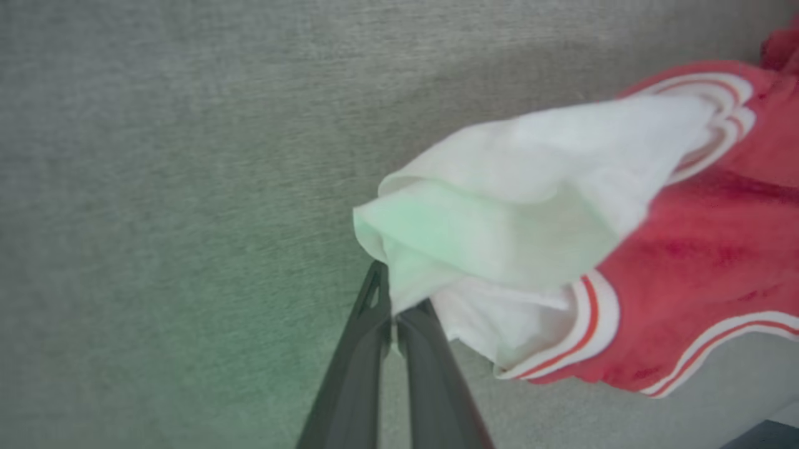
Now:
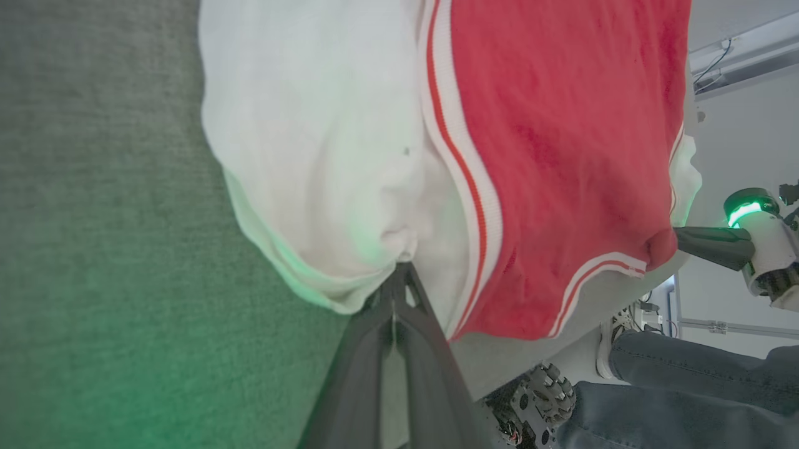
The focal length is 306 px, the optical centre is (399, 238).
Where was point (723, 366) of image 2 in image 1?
out of view
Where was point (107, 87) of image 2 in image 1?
out of view
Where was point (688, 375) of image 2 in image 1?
out of view
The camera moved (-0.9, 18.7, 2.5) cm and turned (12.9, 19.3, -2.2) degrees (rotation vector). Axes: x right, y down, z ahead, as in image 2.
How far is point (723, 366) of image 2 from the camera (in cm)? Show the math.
In image 1: out of view, so can't triangulate
Depth ≈ 65.0 cm
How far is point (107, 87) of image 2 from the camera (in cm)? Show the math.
In image 1: out of view, so can't triangulate
Depth ≈ 6.3 cm
